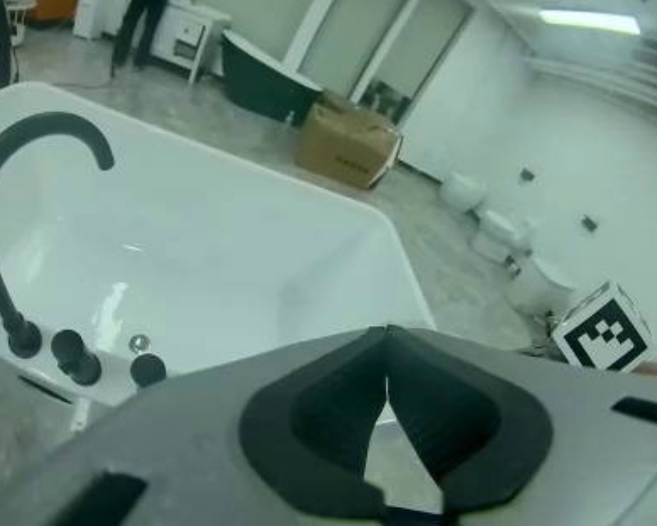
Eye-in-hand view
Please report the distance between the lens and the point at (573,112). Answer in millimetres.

Roughly 2010 mm

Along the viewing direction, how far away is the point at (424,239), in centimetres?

Roughly 228.3 cm

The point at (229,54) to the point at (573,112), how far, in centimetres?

Roughly 431.6 cm

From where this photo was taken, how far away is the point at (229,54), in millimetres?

Roughly 2075 mm

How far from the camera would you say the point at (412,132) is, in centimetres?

Roughly 328.9 cm

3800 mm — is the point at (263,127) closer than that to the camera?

Yes

